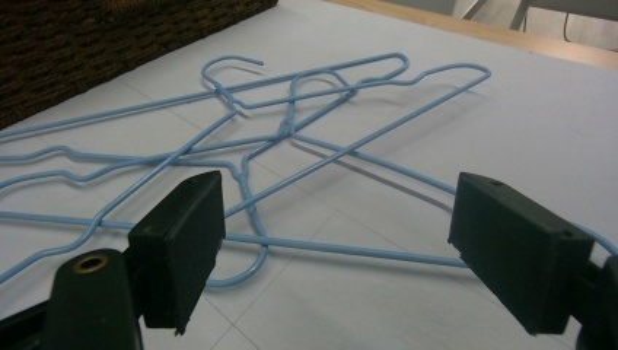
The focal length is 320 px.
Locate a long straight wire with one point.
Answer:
[343,253]

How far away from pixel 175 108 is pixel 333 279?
218mm

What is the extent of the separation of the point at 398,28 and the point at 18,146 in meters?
0.412

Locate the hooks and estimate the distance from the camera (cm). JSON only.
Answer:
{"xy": [232, 59], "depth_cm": 35.5}

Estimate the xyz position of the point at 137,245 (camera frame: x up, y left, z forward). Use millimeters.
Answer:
(-15, 36, 66)

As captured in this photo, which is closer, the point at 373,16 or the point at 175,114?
the point at 175,114

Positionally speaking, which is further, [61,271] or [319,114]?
[319,114]

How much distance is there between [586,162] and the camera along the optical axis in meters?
0.226

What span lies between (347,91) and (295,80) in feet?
0.177

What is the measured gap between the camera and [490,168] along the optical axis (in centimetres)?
22.7

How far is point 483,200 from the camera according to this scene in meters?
0.081

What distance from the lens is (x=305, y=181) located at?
0.228 m

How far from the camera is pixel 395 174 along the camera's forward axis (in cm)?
22.9

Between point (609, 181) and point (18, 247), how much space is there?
39.2 cm

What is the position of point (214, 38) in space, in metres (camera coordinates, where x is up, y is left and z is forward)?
(0.170, 0.115, 0.391)

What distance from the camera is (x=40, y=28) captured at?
0.271 m

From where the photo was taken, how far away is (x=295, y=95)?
0.301 m

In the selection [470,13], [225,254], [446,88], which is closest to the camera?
[225,254]

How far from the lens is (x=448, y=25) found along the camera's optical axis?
0.439 metres
